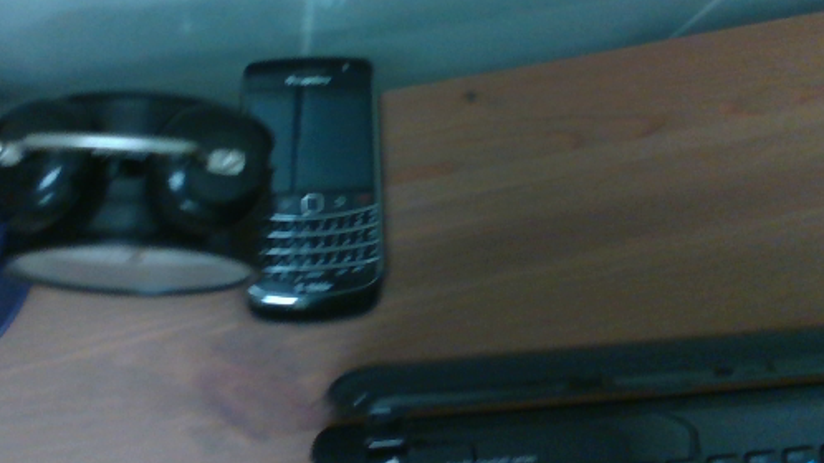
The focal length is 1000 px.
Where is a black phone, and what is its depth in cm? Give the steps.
Pixel: (313, 182)
Endpoints: (309, 58), (318, 309)
Size in pixels = sqrt((318 - 309)**2 + (309 - 58)**2) = 251 px
Real size ~ 11.0 cm
Depth = focal length * real size / size in pixels = 1000 * 11.0 / 251 = 43.8 cm
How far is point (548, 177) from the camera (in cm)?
45.7
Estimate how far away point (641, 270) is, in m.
0.451
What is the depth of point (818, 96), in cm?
48.1
